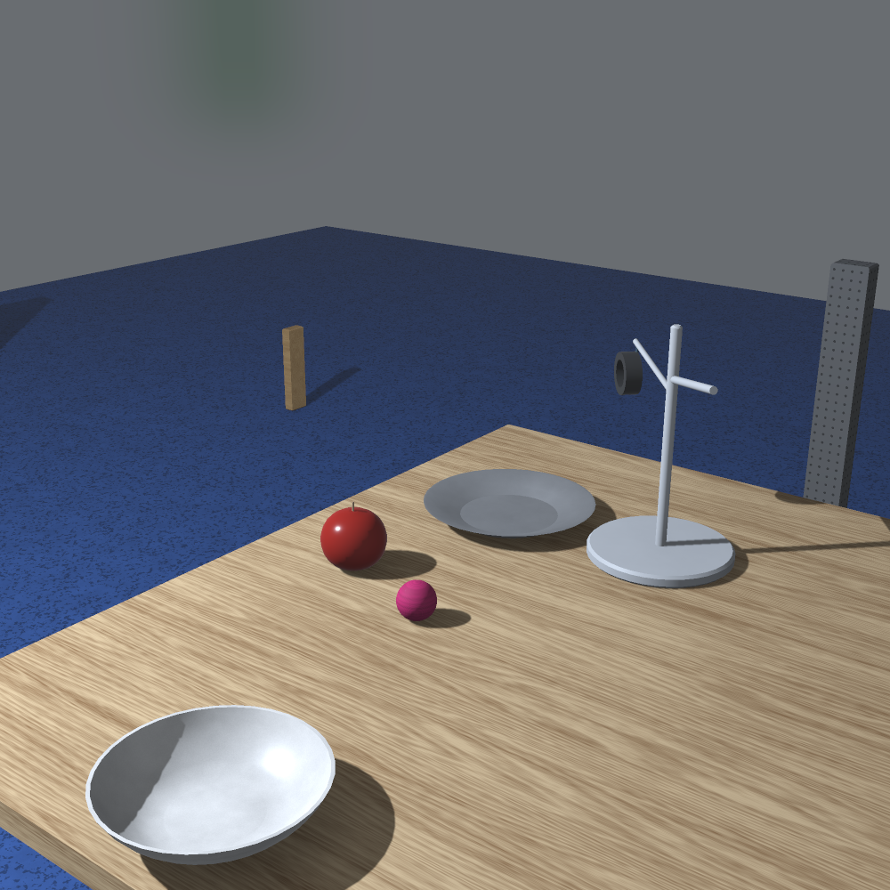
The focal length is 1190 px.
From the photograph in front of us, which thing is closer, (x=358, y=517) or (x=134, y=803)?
(x=134, y=803)

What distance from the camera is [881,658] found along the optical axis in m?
1.095

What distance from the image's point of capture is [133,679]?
1.055 meters

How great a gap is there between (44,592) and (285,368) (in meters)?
1.410

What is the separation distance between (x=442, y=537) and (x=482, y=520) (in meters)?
0.060

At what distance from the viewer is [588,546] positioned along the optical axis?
1289mm

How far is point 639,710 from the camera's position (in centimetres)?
101.2

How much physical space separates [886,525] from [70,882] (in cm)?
135.4

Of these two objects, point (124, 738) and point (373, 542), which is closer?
point (124, 738)

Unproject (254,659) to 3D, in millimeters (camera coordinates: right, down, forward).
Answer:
(-174, 196, 1087)

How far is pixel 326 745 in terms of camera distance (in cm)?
89.5

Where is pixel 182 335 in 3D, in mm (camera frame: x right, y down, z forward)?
(-1093, -453, 4962)

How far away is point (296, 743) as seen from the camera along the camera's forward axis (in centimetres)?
91.9

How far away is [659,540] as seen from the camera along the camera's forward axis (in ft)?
4.211

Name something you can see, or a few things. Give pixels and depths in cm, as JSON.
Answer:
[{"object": "bowl", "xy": [210, 783], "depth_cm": 90.9}, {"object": "ball", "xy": [416, 600], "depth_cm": 113.4}]

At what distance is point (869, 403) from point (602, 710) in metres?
3.449

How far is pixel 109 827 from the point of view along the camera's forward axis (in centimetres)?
82.3

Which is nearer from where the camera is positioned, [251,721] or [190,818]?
[190,818]
